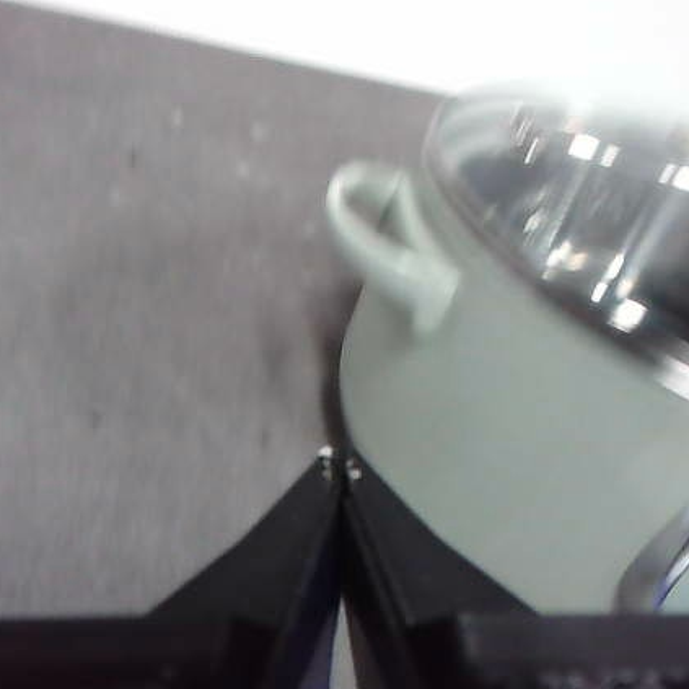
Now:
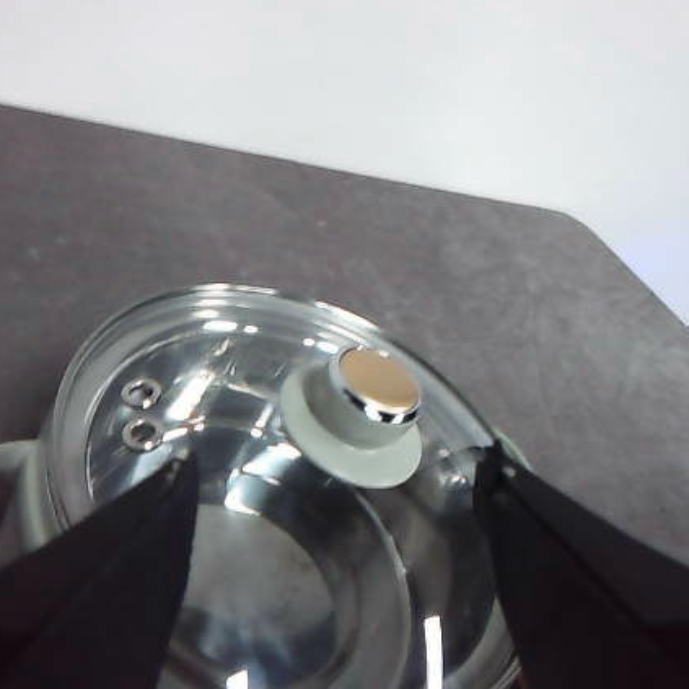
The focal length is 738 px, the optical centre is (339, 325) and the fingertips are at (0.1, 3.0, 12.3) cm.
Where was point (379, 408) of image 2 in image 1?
out of view
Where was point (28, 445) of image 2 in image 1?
[400, 182]
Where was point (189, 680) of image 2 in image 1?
[619, 351]
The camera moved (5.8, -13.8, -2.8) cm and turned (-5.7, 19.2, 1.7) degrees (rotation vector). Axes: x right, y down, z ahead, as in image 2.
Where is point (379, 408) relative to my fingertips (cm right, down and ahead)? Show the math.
In image 1: out of view, so can't triangulate
Depth by eye ≈ 30.5 cm
Right of the camera = (x - centre x) · depth / focal length = (379 - 339) · 30.5 / 738 = 1.7 cm
Down from the camera = (y - centre y) · depth / focal length = (408 - 325) · 30.5 / 738 = 3.4 cm
Offset = (right, down, depth) - fingertips = (1.7, 3.4, 30.5) - (0.1, 3.0, 12.3) = (1.6, 0.4, 18.2) cm
Is that point where the fingertips would close? no
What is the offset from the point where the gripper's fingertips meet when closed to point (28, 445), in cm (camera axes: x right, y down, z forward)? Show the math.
In image 1: (400, 182)
Lens distortion: small
Without the rotation = (400, 182) rotated by (5.7, -19.2, -1.7) degrees = (141, 100)
Parallax in y = 100 - 445 = -345 px
Pixels from centre = 100 - 325 = -225 px
Depth = (focal length · move down - pixels from centre · move ahead) / parallax = (738 · (-13.8) - (-225) · (-2.8)) / (-345) = (-10184.4 - 630) / (-345) = -10814.4 / (-345) = 31.3 cm
Right of the camera = (x - centre x) · depth / focal length = (28 - 339) · 31.3 / 738 = -13.2 cm
Down from the camera = (y - centre y) · depth / focal length = (445 - 325) · 31.3 / 738 = 5.1 cm
Offset = (right, down, depth) - fingertips = (-13.2, 5.1, 31.3) - (0.1, 3.0, 12.3) = (-13.3, 2.1, 19.0) cm
Is that point where the fingertips would close? no
